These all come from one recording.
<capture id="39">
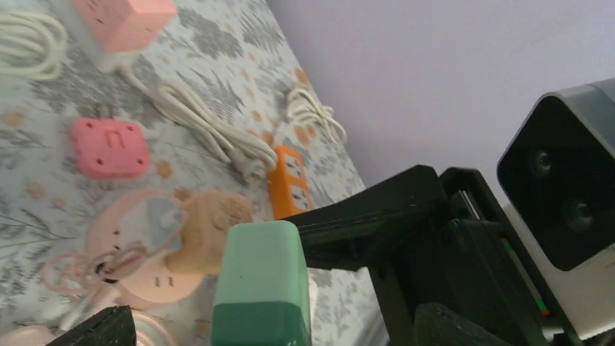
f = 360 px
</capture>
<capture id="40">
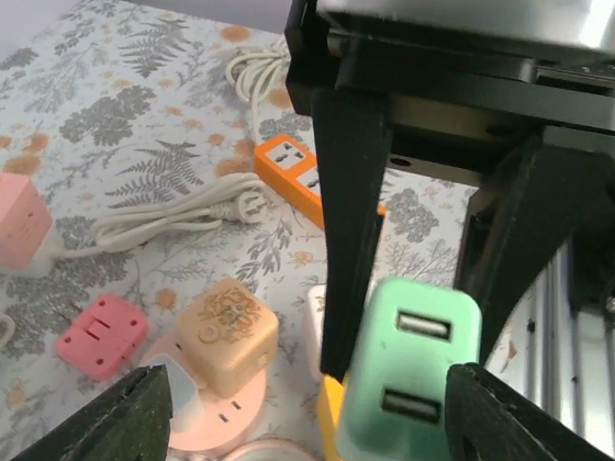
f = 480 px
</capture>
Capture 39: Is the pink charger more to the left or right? Left.
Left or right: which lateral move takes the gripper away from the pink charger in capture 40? Right.
